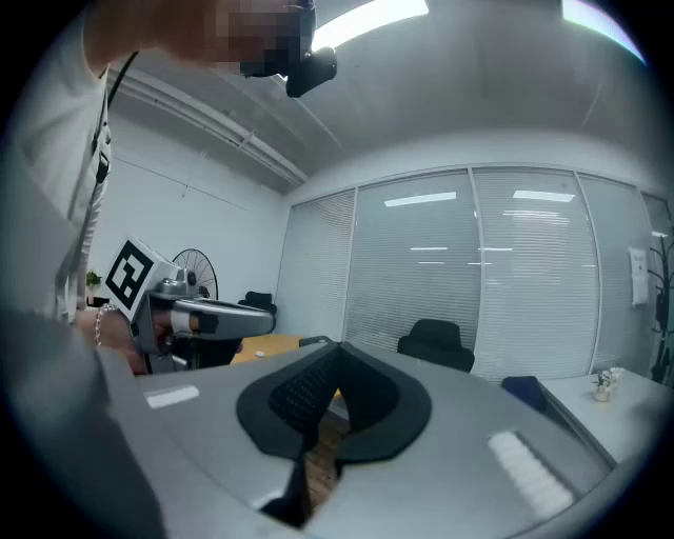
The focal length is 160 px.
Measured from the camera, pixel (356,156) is 65.9 inches away.
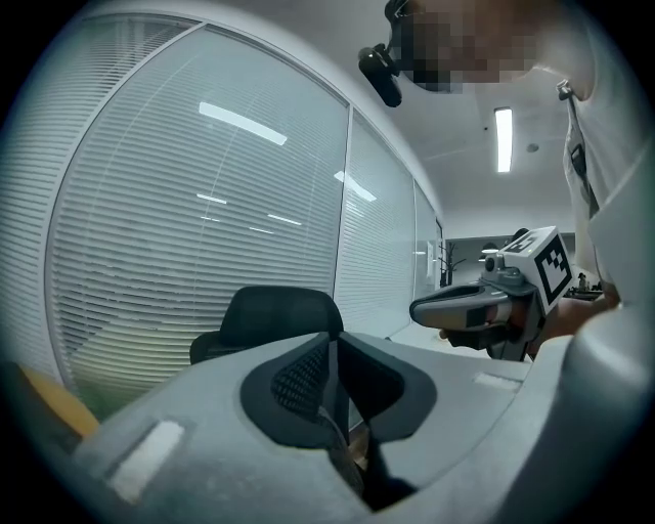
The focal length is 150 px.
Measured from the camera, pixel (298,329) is 17.6 inches away.
